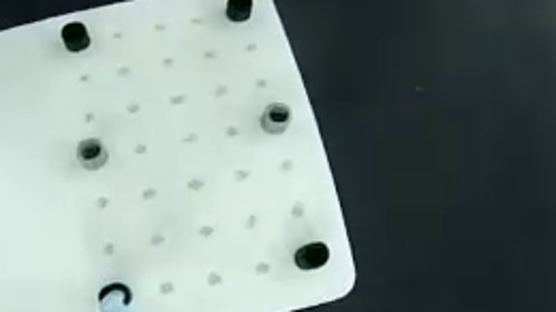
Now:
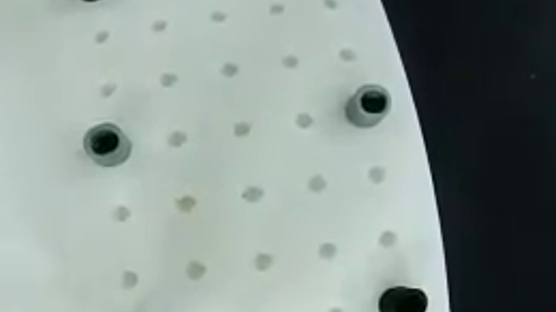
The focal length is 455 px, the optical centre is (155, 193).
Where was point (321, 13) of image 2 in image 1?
[243, 55]
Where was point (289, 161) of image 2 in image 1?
[221, 160]
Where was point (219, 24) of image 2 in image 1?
[169, 66]
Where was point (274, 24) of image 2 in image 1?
[209, 65]
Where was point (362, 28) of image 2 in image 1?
[272, 63]
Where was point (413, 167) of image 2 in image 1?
[314, 159]
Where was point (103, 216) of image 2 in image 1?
[89, 206]
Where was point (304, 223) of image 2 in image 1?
[234, 202]
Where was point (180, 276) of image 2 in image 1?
[146, 245]
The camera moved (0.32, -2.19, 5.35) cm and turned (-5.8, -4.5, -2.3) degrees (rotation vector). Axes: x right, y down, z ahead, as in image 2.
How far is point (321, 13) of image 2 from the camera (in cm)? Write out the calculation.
Same point in image 1: (243, 55)
Lens distortion: too large to triangulate
Estimated depth ≈ 13.6 cm
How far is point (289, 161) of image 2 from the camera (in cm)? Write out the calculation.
Same point in image 1: (221, 160)
Lens distortion: small
With the camera's turn undone = (221, 160) rotated by (5.8, 4.5, 2.3) degrees = (261, 116)
Disparity in y = 116 − 161 = -45 px
Pixels from centre = 116 − 193 = -77 px
Depth = (focal length × move down − pixels from centre × move ahead) / disparity = (455 × (-2.19) − (-77) × 5.35) / (-45) = (-996.45 − (-411.95)) / (-45) = -584.5 / (-45) = 13.0 cm
